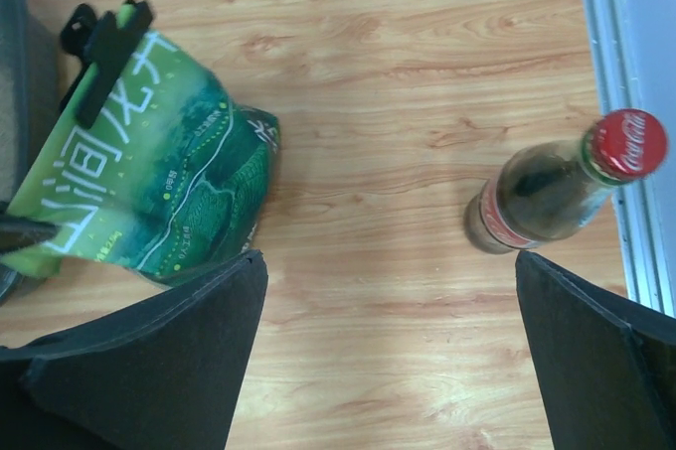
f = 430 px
Of the two sideways gaps around the dark bottle seen at 540,201, is the gap to the left border the smaller one? Format: JSON -> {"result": "no"}
Laying a cloth over one half of the frame, left or right, which half leaves the green bag seen at 148,182 uncovered? Format: JSON -> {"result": "right"}
Coming at the black clip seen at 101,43 from the same side as the dark bottle seen at 540,201: is that the right or left in the camera image? Format: JSON -> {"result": "right"}
Would the black clip be on the right or left hand side of a person facing the camera head-on? Format: JSON -> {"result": "right"}
